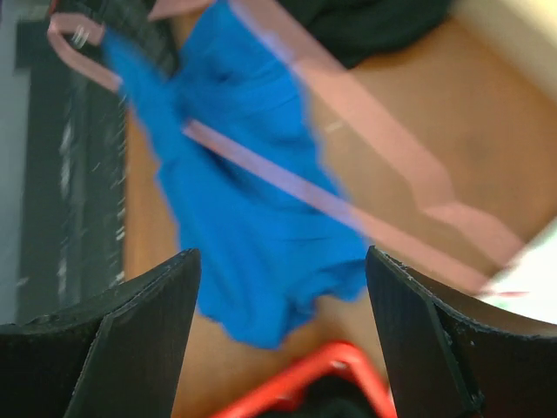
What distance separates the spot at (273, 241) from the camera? approximately 12.7 inches
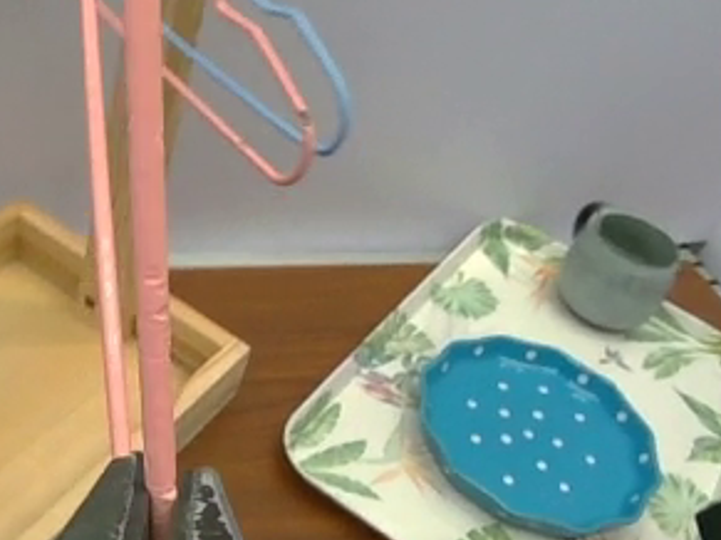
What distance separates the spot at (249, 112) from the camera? approximately 32.2 inches
